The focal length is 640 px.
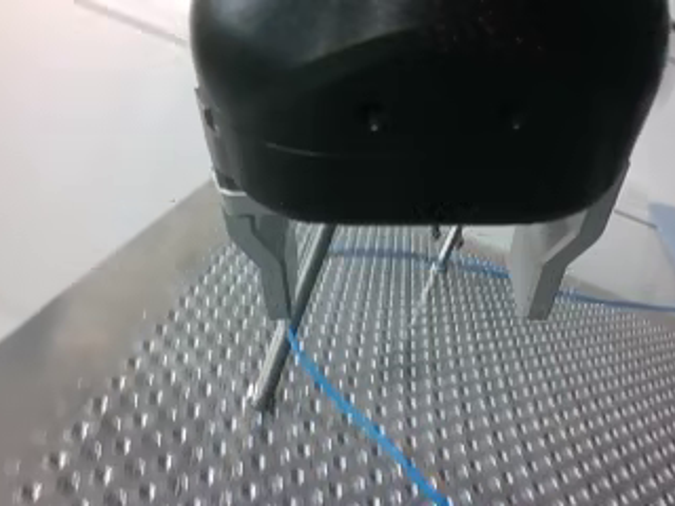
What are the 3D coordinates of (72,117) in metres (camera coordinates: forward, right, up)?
(1.235, -0.496, 0.255)

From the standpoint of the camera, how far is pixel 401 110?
7.9 centimetres

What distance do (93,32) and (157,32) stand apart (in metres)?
0.116

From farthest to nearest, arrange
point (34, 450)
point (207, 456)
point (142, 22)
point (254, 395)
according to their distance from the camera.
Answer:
point (142, 22)
point (254, 395)
point (207, 456)
point (34, 450)

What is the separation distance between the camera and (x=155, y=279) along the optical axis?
1.439 ft

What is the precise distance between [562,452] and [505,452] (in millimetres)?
50

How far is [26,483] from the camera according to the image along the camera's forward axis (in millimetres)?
256

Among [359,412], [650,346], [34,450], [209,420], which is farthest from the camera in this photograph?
[650,346]

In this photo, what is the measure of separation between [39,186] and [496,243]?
0.912 meters

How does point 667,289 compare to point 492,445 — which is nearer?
point 492,445

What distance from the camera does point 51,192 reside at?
127.9cm

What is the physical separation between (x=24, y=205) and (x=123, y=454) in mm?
1141

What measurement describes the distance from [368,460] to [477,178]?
281mm

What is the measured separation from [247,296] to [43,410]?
18.4 cm

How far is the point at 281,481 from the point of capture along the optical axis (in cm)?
30.5

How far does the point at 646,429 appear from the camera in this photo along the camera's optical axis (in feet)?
1.604

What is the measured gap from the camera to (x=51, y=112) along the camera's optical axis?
1.236 m

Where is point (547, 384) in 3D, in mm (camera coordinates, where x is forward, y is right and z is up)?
(499, 166, -104)

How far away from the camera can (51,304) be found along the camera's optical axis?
37.1 centimetres

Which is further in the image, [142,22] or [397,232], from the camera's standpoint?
[142,22]

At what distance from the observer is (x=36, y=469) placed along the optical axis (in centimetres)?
26.5

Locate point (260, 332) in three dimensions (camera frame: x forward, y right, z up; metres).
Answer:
(0.422, -0.051, -0.052)

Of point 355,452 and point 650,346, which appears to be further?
point 650,346
